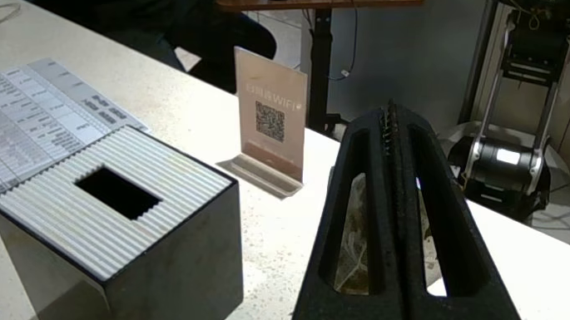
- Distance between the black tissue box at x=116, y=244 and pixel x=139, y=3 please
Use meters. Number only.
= 1.151
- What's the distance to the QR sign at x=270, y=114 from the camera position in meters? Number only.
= 0.642
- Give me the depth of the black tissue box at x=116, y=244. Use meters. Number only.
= 0.397
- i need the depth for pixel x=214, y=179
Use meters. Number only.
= 0.447
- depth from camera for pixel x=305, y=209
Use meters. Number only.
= 0.630
